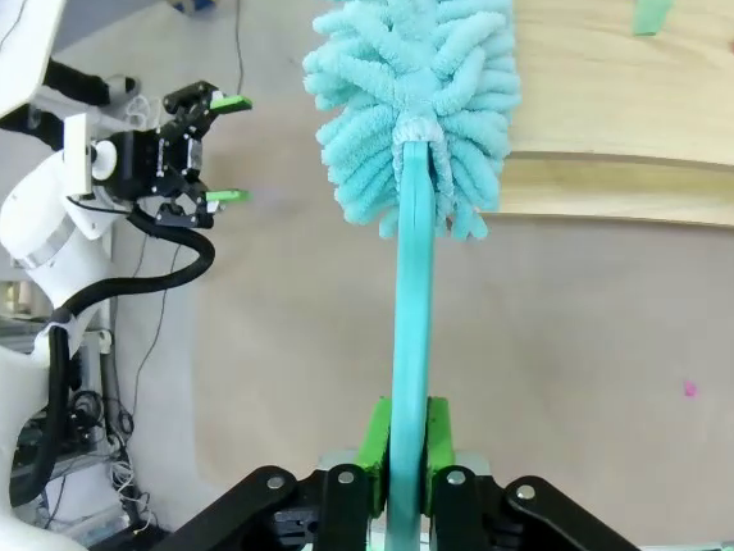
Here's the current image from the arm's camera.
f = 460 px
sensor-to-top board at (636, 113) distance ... 182 mm
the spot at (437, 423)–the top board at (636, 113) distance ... 169 mm
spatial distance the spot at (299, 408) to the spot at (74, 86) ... 1689 mm
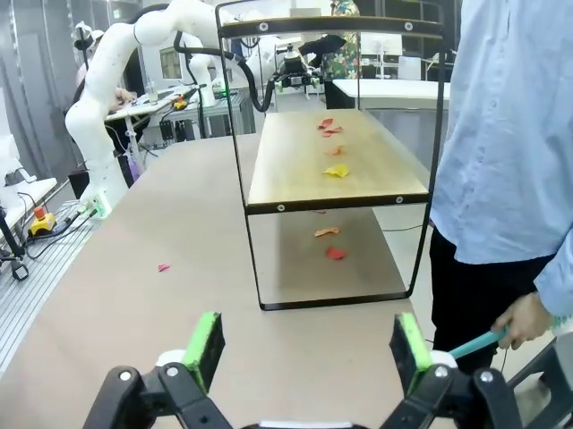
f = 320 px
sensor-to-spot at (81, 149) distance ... 840 mm
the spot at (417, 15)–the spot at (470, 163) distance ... 3941 mm
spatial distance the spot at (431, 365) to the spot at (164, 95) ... 3064 mm
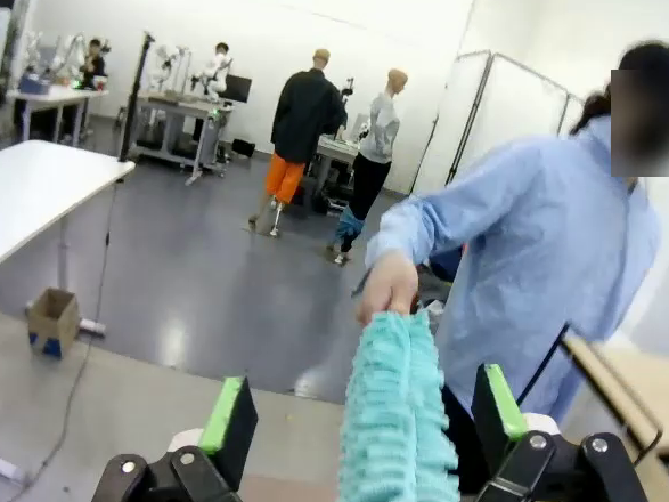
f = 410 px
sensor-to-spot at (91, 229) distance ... 2919 mm
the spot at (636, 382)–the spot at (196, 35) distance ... 6910 mm
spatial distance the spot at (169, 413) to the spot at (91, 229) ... 1965 mm
